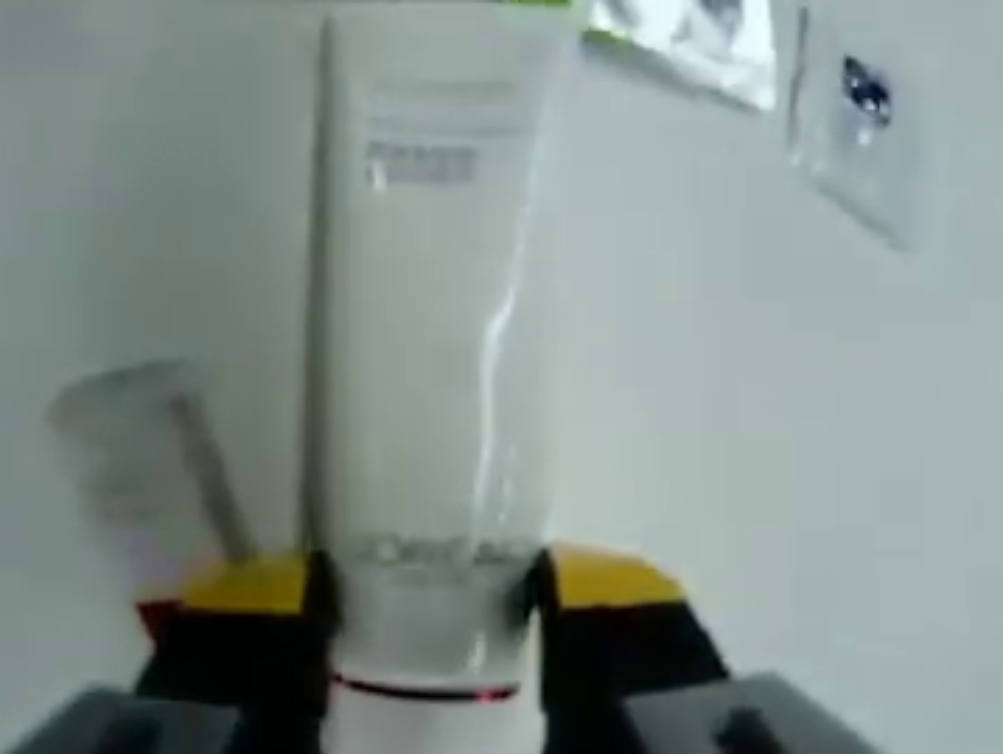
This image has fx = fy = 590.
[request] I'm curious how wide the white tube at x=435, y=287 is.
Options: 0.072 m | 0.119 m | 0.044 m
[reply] 0.044 m
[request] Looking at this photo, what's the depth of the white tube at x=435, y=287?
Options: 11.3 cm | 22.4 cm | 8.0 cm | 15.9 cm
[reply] 11.3 cm
